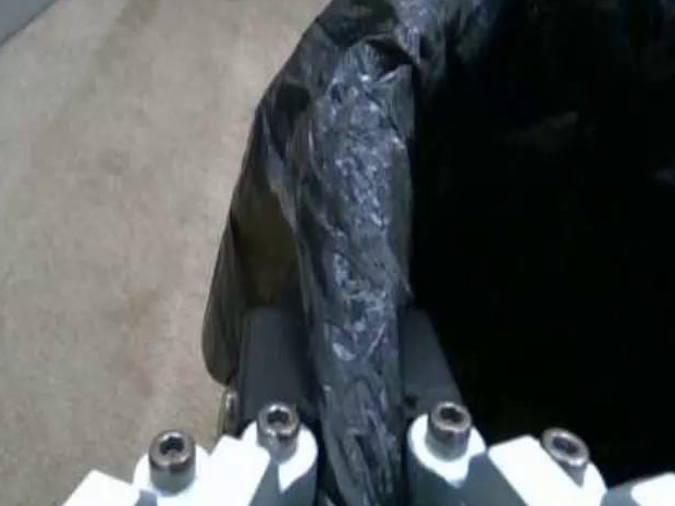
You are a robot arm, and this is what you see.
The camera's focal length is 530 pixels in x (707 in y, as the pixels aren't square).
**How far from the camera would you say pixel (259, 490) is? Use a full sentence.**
The range from the camera to pixel (259, 490) is 71 mm.

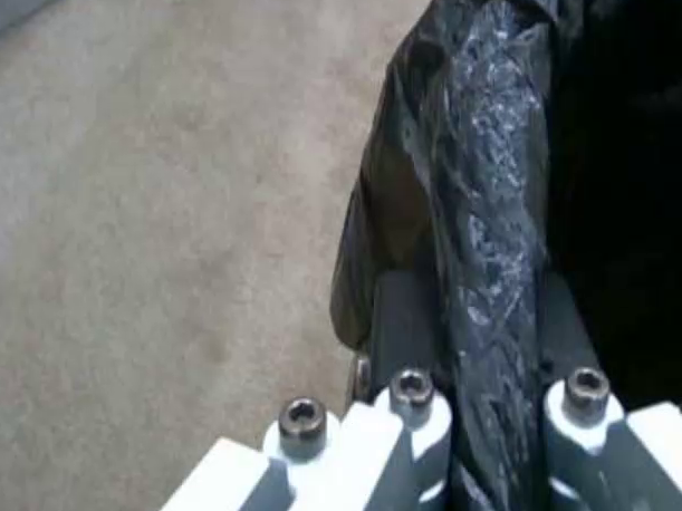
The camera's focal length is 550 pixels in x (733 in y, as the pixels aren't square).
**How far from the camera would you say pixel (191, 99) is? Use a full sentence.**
The range from the camera to pixel (191, 99) is 712 mm.

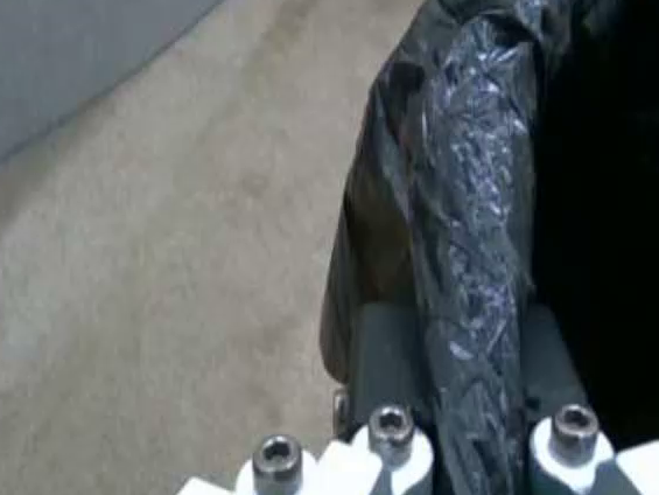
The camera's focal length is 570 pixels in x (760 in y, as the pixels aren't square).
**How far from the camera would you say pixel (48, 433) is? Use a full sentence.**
The range from the camera to pixel (48, 433) is 507 mm.

